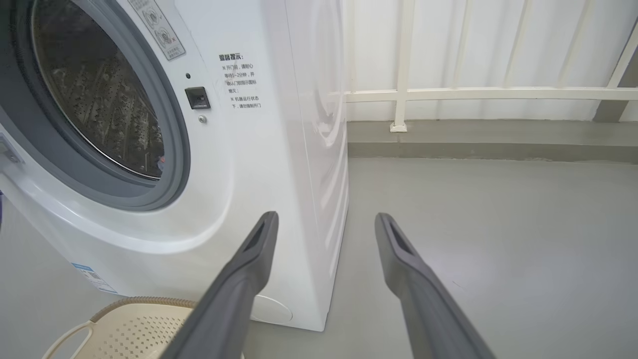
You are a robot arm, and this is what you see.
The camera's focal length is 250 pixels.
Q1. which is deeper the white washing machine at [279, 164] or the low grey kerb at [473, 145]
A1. It would be the low grey kerb.

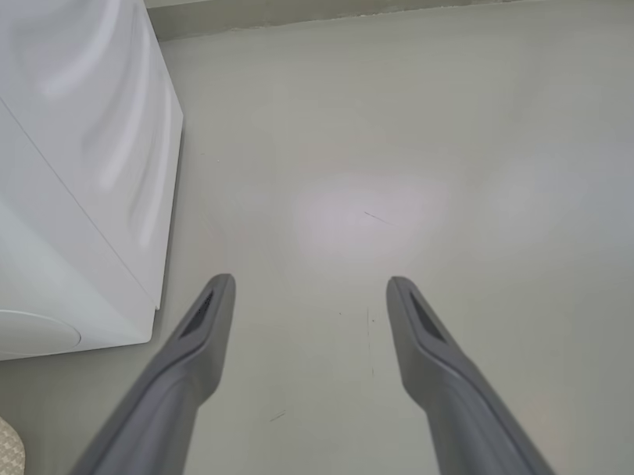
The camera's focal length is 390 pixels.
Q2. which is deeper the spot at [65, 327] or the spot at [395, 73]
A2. It would be the spot at [395, 73].

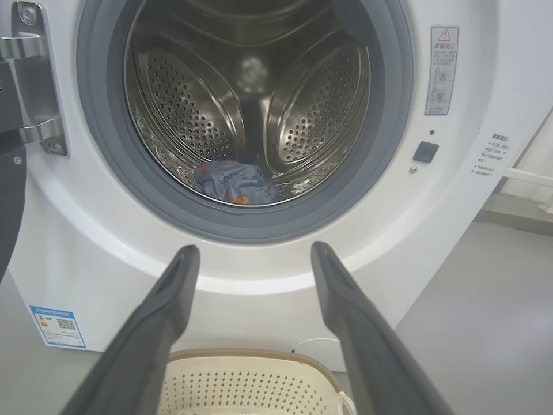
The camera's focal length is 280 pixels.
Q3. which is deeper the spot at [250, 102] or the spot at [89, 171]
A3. It would be the spot at [250, 102].

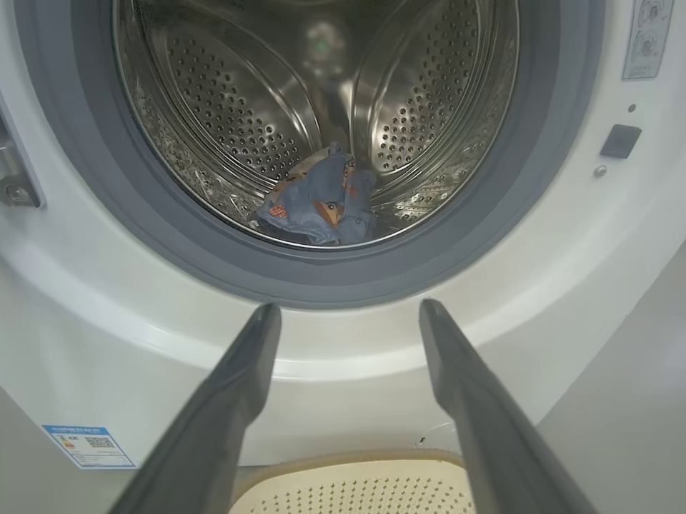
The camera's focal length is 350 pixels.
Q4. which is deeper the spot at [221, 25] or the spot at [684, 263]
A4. It would be the spot at [684, 263].

